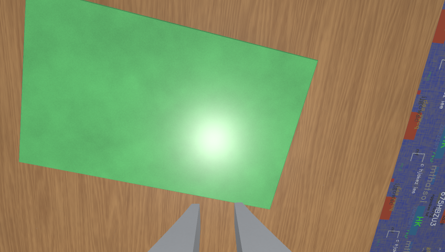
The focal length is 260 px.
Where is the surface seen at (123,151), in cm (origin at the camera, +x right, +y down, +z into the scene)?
(-9.0, 2.4, 23.8)

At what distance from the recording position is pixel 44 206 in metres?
0.349

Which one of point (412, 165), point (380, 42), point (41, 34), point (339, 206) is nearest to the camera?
point (41, 34)

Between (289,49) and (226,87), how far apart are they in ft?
0.412

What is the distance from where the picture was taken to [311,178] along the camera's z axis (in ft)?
1.165

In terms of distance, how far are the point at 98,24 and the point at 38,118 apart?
9.8cm

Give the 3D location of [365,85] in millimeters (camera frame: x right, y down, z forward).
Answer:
(178, -50, 324)

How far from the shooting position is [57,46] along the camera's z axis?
0.212 m

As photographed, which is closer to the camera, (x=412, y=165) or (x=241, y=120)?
(x=241, y=120)

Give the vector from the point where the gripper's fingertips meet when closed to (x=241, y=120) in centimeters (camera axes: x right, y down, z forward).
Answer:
(2.0, -4.7, 10.7)

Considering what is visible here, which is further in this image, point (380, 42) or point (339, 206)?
point (339, 206)

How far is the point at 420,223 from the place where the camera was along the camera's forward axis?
1194 mm

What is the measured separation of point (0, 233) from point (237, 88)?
38.6 centimetres

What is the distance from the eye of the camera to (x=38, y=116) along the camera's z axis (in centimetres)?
22.6

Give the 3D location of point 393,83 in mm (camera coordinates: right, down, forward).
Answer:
(213, -53, 325)

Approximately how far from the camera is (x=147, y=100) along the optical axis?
226mm

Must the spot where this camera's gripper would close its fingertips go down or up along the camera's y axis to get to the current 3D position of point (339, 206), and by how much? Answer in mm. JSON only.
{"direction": "down", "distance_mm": 71}

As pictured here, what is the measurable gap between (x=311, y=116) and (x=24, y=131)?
305 millimetres

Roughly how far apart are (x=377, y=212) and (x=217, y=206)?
9.03 inches

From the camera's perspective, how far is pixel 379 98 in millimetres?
329

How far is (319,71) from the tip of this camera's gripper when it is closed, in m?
0.250

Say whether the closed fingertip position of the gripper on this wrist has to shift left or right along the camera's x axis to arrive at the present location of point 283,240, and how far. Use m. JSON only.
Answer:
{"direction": "right", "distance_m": 0.092}

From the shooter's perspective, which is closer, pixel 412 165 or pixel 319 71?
pixel 319 71

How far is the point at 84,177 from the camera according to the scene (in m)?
0.341

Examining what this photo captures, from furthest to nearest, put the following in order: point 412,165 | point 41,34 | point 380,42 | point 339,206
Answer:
point 412,165, point 339,206, point 380,42, point 41,34

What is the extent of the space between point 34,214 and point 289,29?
40.7 cm

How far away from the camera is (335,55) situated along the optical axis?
12.31 inches
